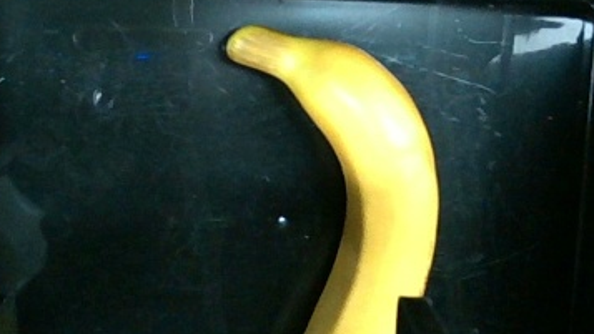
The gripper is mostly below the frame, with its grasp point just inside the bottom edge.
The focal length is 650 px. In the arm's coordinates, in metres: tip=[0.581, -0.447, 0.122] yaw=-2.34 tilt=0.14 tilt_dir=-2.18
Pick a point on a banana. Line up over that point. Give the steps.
Banana: at (368, 118)
Spot straight below the gripper: (186, 211)
Offset right in the picture ≈ 0.072 m
Offset up in the picture ≈ 0.043 m
Picture right, in the arm's axes = (cos(yaw), sin(yaw)) = (cos(-2.34), sin(-2.34)) = (-0.696, -0.718)
Picture up, in the arm's axes = (-sin(yaw), cos(yaw)) = (0.718, -0.696)
Move = offset right × picture right + offset up × picture up = 0.072 × (-0.696, -0.718) + 0.043 × (0.718, -0.696) = (-0.019, -0.082) m
New position = tip + move = (0.581, -0.447) + (-0.019, -0.082) = (0.562, -0.529) m
Length of the move = √((-0.019)² + (-0.082)²) = 0.084 m
Lined up before moving (within 0.02 m)? 0.084 ≥ 0.02, so no
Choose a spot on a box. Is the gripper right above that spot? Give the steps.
Box: at (14, 107)
Spot straight below the gripper: (186, 211)
Offset right in the picture ≈ -0.071 m
Offset up in the picture ≈ 0.049 m
Picture right, in the arm's axes = (cos(yaw), sin(yaw)) = (cos(-2.34), sin(-2.34)) = (-0.696, -0.718)
Picture up, in the arm's axes = (-sin(yaw), cos(yaw)) = (0.718, -0.696)
Move = offset right × picture right + offset up × picture up = -0.071 × (-0.696, -0.718) + 0.049 × (0.718, -0.696) = (0.085, 0.017) m
New position = tip + move = (0.581, -0.447) + (0.085, 0.017) = (0.666, -0.430) m
Length of the move = √(0.085² + 0.017²) = 0.087 m
Lined up (within 0.02 m)? 0.087 ≥ 0.02, so no
